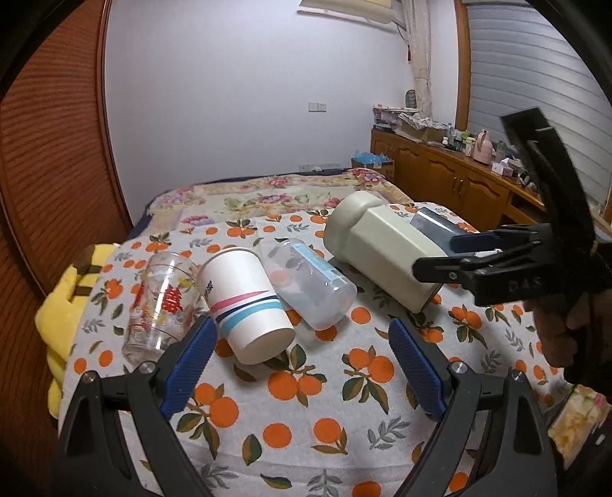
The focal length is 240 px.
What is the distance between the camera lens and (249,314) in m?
0.16

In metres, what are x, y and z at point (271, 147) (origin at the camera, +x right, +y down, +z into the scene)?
(-0.295, -0.966, 1.963)

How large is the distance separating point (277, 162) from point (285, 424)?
2.17 meters

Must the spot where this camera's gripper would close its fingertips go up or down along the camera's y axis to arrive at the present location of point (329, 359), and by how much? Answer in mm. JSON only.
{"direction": "down", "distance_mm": 57}

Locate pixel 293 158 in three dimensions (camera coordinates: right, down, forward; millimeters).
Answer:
(-101, -905, 2080)

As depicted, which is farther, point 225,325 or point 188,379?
point 225,325

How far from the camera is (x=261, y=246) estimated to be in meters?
0.32

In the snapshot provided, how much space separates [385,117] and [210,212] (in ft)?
6.05

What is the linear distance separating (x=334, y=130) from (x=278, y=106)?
59.5 centimetres

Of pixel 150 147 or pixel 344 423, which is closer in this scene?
pixel 344 423

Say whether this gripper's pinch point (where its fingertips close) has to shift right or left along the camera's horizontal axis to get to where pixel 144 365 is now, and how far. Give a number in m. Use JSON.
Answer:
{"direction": "left", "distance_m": 0.060}

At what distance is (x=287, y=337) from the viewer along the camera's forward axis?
0.18 metres

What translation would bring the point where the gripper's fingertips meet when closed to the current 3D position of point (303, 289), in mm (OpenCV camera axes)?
(-1, -5, 70)

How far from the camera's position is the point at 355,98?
6.125 ft

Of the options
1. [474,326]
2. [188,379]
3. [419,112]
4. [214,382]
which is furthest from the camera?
[419,112]

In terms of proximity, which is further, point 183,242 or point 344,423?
point 183,242

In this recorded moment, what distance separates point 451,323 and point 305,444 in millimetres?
195

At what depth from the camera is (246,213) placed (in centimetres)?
98.7

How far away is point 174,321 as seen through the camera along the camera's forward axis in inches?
6.46

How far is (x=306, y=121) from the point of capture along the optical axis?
190.4 centimetres

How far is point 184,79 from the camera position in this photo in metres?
1.34

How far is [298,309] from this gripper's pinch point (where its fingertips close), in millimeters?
76

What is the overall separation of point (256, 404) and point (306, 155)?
2.22m

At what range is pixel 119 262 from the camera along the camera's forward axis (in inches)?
11.10

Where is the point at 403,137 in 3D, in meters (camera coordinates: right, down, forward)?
(0.848, -0.998, 1.699)

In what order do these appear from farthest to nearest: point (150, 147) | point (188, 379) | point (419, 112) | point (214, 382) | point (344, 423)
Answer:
point (419, 112), point (150, 147), point (214, 382), point (344, 423), point (188, 379)

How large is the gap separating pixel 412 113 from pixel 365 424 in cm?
236.5
